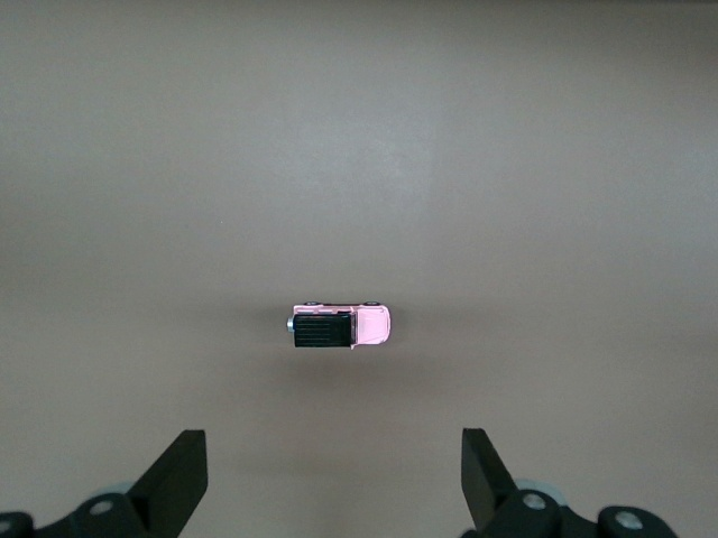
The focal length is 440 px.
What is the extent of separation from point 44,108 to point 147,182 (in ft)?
0.52

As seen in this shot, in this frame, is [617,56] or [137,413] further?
[137,413]

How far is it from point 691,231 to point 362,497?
588mm

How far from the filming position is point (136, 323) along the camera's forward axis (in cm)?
59.3

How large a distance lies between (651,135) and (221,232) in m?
0.58

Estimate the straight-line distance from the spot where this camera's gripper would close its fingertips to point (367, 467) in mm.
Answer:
505

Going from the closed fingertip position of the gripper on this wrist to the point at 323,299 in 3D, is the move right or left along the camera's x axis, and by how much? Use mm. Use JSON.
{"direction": "left", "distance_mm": 43}

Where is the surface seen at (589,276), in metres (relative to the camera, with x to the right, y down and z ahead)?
(0.310, 0.003, 0.591)

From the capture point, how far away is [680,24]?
1.819ft

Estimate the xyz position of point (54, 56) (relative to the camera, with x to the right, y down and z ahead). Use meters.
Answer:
(-0.394, -0.278, 0.551)

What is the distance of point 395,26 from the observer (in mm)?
552

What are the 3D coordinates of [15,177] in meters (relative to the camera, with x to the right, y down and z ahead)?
(-0.458, -0.127, 0.568)

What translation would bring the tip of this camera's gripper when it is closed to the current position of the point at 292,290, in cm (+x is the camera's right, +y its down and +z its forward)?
(-8.5, -3.9, 42.6)

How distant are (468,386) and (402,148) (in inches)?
13.30

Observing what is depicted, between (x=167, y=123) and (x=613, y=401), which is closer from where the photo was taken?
(x=167, y=123)

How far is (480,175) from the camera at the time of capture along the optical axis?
0.57 meters

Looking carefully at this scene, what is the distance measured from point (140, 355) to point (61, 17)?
0.45m

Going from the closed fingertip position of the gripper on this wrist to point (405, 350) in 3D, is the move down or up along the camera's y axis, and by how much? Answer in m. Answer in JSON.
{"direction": "down", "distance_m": 0.043}

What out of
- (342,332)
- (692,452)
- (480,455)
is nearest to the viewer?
(480,455)

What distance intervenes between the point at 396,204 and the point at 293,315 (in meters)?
0.20

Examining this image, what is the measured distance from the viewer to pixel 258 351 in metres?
0.60

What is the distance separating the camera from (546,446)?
619 mm

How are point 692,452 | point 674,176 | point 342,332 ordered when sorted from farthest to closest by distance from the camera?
point 692,452, point 674,176, point 342,332

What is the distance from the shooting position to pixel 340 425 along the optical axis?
61.3 centimetres

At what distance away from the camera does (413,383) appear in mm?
607

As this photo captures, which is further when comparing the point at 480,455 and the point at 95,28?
the point at 95,28

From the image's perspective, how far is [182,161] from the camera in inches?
22.38
